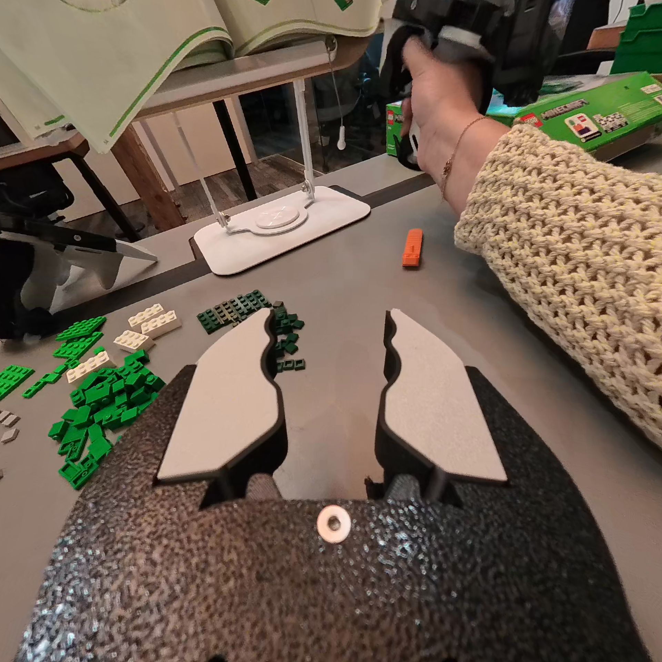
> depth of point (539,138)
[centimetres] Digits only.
16.9
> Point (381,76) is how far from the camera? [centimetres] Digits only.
26.9
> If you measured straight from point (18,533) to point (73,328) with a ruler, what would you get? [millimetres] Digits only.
194
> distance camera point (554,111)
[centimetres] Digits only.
31.7
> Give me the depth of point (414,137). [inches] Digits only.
11.0
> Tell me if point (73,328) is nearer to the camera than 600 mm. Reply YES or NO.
YES
